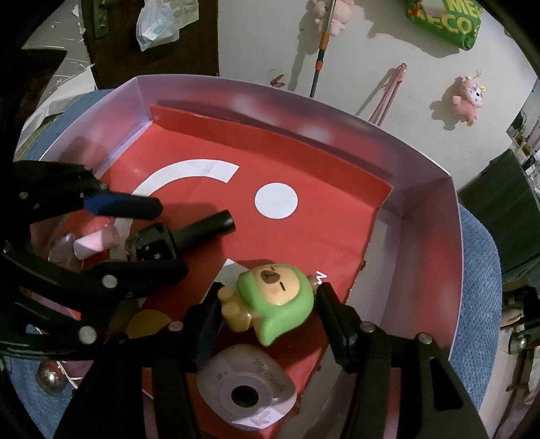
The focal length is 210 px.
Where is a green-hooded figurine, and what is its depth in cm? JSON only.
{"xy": [272, 301], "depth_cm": 8.9}
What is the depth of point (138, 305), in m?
0.11
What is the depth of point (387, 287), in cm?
13.2
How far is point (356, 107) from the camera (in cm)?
92.5
